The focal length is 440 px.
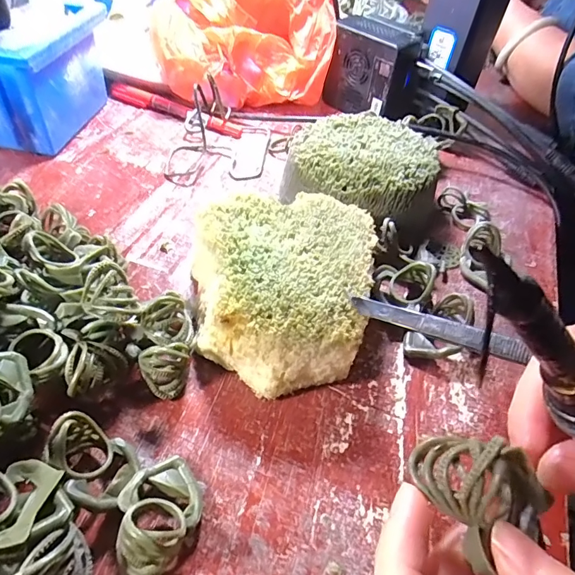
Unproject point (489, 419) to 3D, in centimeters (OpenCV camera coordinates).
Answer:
(9.9, 6.5, 21.4)

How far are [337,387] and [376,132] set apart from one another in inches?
7.48

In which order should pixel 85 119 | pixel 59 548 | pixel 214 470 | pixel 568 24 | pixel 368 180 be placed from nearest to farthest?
1. pixel 59 548
2. pixel 214 470
3. pixel 368 180
4. pixel 85 119
5. pixel 568 24

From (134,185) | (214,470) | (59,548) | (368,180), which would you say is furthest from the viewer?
(134,185)

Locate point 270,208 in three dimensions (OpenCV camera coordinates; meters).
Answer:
(-0.010, -0.045, 0.250)

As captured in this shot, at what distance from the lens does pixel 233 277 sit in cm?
21.0

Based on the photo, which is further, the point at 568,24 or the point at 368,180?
the point at 568,24

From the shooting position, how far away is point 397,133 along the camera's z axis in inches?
12.46

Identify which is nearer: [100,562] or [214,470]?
[100,562]

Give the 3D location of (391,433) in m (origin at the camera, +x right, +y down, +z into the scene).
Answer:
(0.049, 0.069, 0.205)

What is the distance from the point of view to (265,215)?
247 millimetres

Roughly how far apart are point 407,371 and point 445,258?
99 millimetres

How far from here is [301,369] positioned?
206 mm

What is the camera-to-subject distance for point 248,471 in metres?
0.189

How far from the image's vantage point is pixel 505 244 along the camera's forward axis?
1.019ft

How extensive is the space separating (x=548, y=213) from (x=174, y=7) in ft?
1.202

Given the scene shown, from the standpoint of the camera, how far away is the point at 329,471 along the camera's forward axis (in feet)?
0.626

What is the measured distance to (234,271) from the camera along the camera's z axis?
0.213 meters

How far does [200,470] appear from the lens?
0.616 feet

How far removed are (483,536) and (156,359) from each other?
0.143 m

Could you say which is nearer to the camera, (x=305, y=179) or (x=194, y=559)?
(x=194, y=559)

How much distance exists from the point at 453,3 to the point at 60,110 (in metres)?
0.327

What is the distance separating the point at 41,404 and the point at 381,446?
0.520 feet
